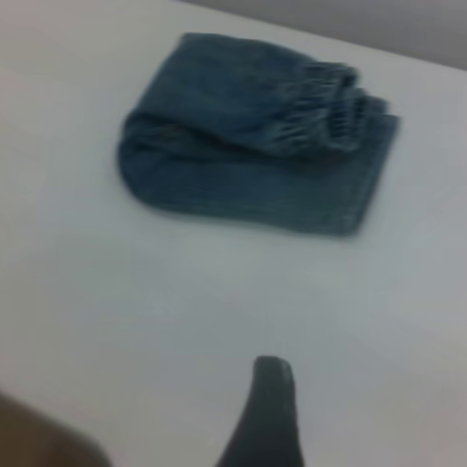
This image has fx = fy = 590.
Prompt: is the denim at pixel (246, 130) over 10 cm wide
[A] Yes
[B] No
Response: A

